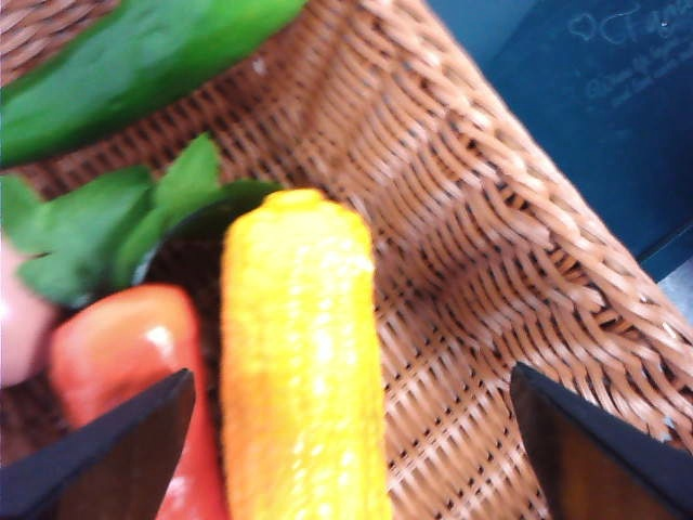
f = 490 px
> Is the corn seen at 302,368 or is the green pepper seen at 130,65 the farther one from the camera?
the green pepper
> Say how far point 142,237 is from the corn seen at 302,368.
approximately 6.0 centimetres
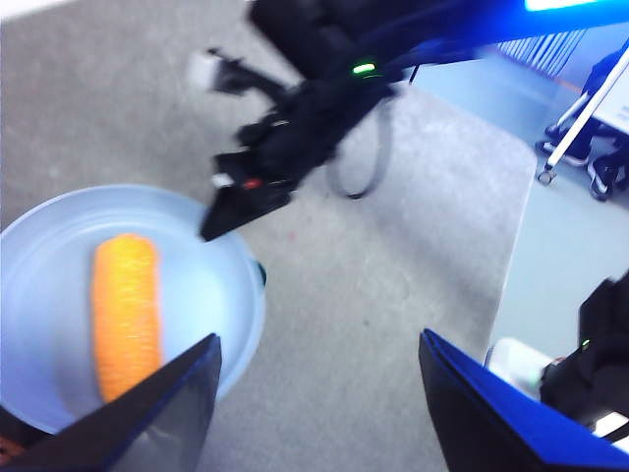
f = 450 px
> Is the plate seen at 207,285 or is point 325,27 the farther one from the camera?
the plate seen at 207,285
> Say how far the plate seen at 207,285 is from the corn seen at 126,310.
approximately 7.8 centimetres
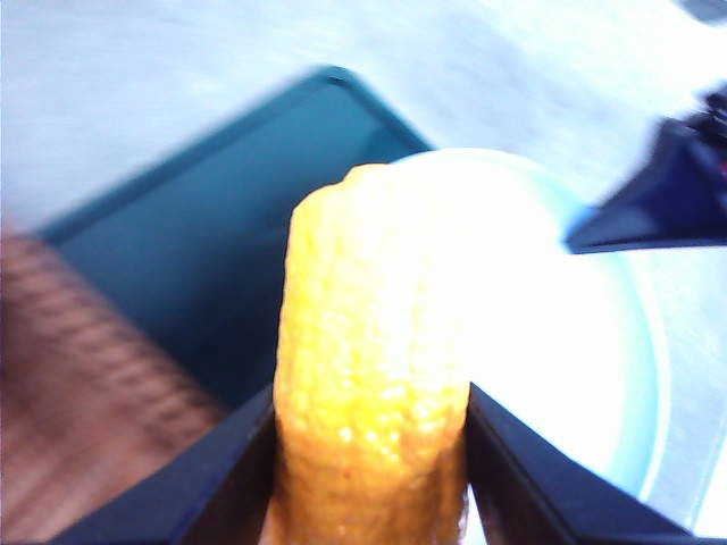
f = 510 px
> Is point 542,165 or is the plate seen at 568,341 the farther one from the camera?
point 542,165
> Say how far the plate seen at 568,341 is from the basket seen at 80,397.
approximately 23.0 centimetres
